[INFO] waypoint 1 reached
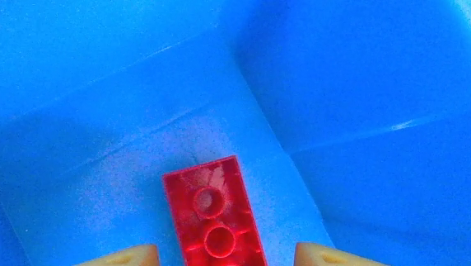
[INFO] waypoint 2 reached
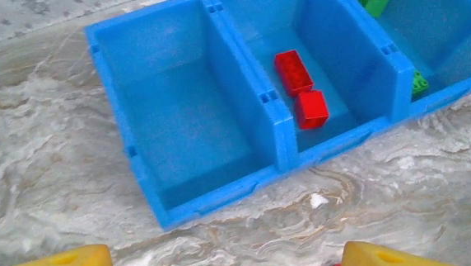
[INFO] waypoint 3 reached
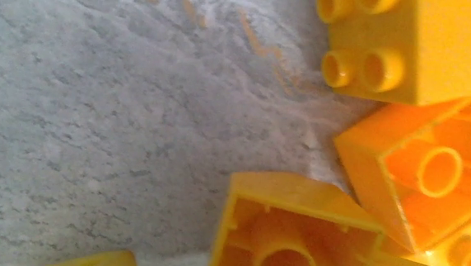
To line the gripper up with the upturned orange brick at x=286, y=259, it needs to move 1.5 centimeters right.
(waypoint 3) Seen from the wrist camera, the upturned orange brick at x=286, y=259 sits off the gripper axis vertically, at 1.0 centimeters up.
